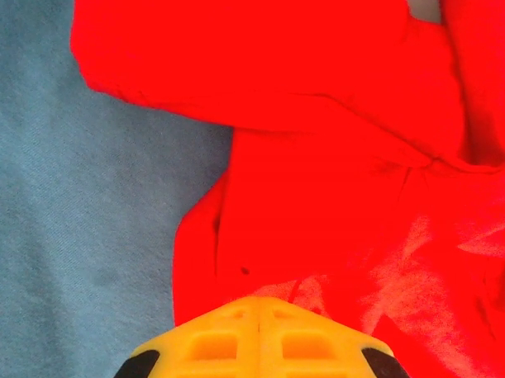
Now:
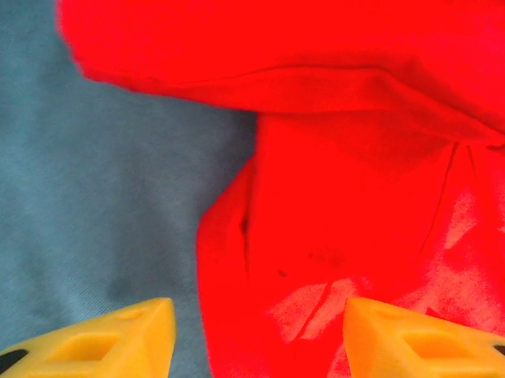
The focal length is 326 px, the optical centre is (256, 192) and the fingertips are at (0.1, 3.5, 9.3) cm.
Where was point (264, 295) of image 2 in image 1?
[230, 290]
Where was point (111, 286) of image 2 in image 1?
[98, 273]
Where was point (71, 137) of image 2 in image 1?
[76, 140]
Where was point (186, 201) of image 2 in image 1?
[171, 203]
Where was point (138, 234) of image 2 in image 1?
[126, 230]
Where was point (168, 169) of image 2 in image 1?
[157, 173]
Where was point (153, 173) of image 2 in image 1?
[144, 176]
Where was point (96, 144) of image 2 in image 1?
[96, 148]
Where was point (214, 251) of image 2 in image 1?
[189, 248]
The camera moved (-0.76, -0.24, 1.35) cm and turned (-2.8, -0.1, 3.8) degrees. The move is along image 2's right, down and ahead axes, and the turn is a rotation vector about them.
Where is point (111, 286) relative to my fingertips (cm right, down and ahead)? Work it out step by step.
Same point in image 1: (98, 273)
Lens distortion: small
Without the rotation = (98, 273) rotated by (2.8, 0.1, -3.8) degrees = (106, 266)
Disparity in y = 266 - 286 = -20 px
Pixels from centre = 266 - 192 = 74 px
Depth = (focal length · move down - pixels from centre · move ahead) / disparity = (326 · (-0.24) - 74 · 1.35) / (-20) = (-78.24 - 99.9) / (-20) = -178.14 / (-20) = 8.9 cm
Right of the camera = (x - centre x) · depth / focal length = (111 - 256) · 8.9 / 326 = -4.0 cm
Down from the camera = (y - centre y) · depth / focal length = (286 - 192) · 8.9 / 326 = 2.6 cm
Offset = (right, down, depth) - fingertips = (-4.0, 2.6, 8.9) - (0.1, 3.5, 9.3) = (-4.1, -0.9, -0.4) cm
Would closing now pinch that exact spot? maybe
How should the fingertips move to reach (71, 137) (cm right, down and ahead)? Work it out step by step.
Same point in image 1: (76, 140)
Lens distortion: small
Without the rotation = (76, 140) rotated by (2.8, 0.1, -3.8) degrees = (72, 136)
Disparity in x = 72 - 71 = 1 px, too small to triangulate
Estimated depth ≈ 8.6 cm
Right of the camera = (x - centre x) · depth / focal length = (71 - 256) · 8.6 / 326 = -4.9 cm
Down from the camera = (y - centre y) · depth / focal length = (137 - 192) · 8.6 / 326 = -1.5 cm
Offset = (right, down, depth) - fingertips = (-4.9, -1.5, 8.6) - (0.1, 3.5, 9.3) = (-5.0, -5.0, -0.7) cm
Would closing now pinch that exact spot? no
